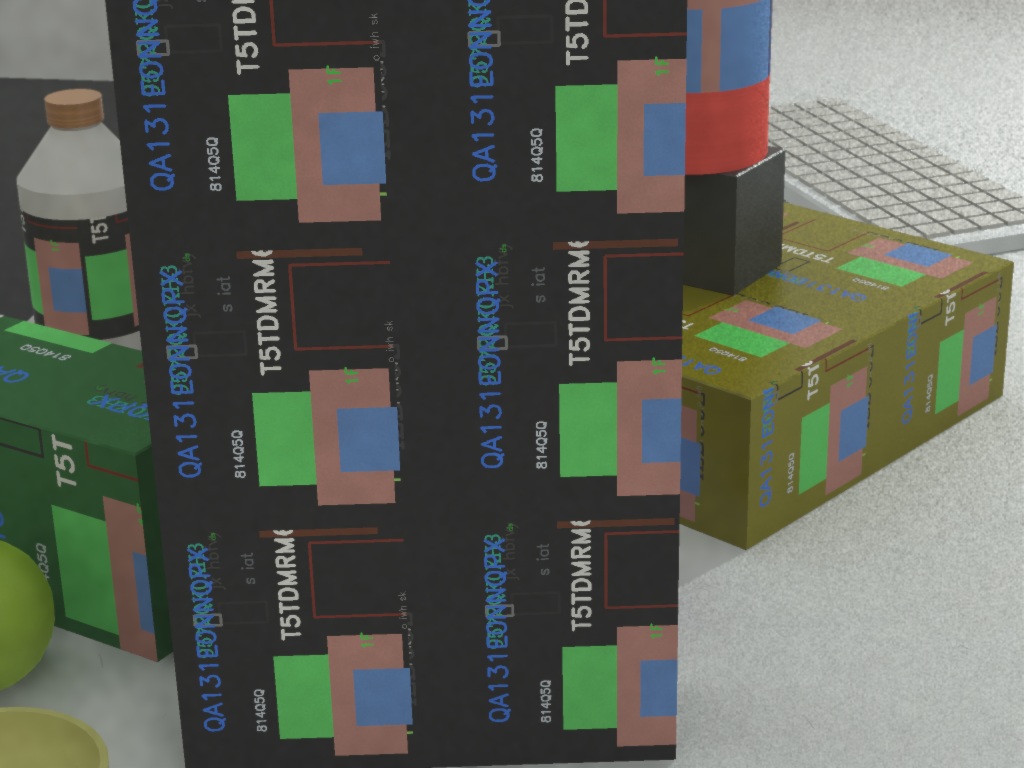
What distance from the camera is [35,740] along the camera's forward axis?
2.489 feet

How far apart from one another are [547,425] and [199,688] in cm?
16.5

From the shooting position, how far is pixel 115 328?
1109mm

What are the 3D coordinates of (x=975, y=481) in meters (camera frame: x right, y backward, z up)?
(0.221, -0.966, -0.047)

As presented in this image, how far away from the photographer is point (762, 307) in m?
0.972

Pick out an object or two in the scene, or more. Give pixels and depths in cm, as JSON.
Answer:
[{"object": "keyboard", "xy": [890, 178], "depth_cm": 132.5}]

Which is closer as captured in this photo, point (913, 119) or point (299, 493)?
point (299, 493)

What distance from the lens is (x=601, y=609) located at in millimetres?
734

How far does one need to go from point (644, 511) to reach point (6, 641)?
259mm

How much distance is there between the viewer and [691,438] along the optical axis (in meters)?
0.909

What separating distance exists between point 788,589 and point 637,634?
15.6cm

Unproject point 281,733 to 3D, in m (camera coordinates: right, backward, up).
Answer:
(-0.086, -0.752, -0.130)

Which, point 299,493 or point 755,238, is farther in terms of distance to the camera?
point 755,238

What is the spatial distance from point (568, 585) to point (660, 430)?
6.9cm

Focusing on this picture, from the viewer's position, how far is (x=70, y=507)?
826 millimetres

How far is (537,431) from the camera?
27.71 inches

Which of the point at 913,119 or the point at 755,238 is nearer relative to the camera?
the point at 755,238

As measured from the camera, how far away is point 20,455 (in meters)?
0.831
